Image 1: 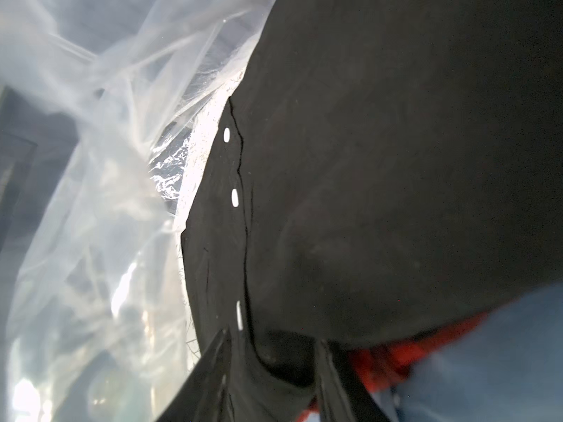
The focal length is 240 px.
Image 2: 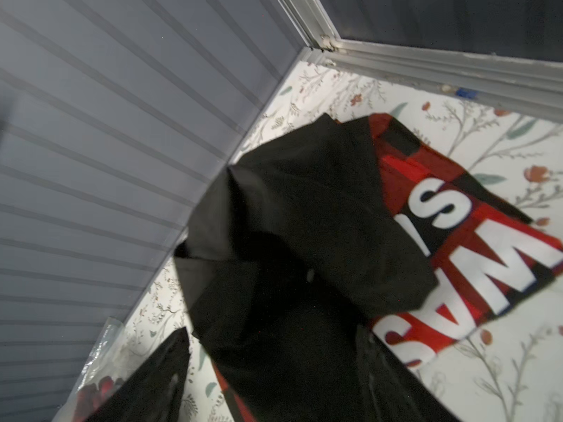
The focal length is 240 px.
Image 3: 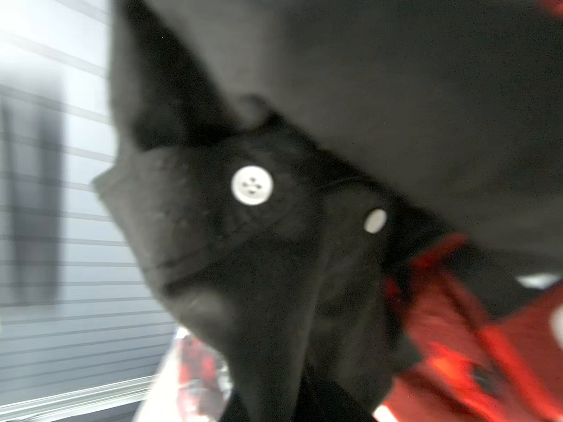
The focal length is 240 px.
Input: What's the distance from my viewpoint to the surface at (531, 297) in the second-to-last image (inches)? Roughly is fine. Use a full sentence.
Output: The camera is separated from the surface at (531, 297) in the second-to-last image by 6 in.
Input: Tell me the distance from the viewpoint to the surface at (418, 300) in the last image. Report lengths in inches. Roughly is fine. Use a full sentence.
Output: The distance from the camera to the surface at (418, 300) in the last image is 6 in.
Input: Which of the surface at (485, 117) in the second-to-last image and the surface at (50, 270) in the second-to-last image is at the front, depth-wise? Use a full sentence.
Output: Of the surface at (485, 117) in the second-to-last image and the surface at (50, 270) in the second-to-last image, nearest the camera position is the surface at (485, 117) in the second-to-last image.
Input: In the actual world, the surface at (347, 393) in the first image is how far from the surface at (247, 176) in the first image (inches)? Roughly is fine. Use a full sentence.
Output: The straight-line distance between the surface at (347, 393) in the first image and the surface at (247, 176) in the first image is 4 in.
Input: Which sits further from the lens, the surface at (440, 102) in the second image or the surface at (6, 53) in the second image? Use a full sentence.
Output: Of the surface at (6, 53) in the second image and the surface at (440, 102) in the second image, the more distant from the viewpoint is the surface at (6, 53) in the second image.
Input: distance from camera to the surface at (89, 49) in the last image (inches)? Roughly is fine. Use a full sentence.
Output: The z-distance from the camera to the surface at (89, 49) in the last image is 11 in.
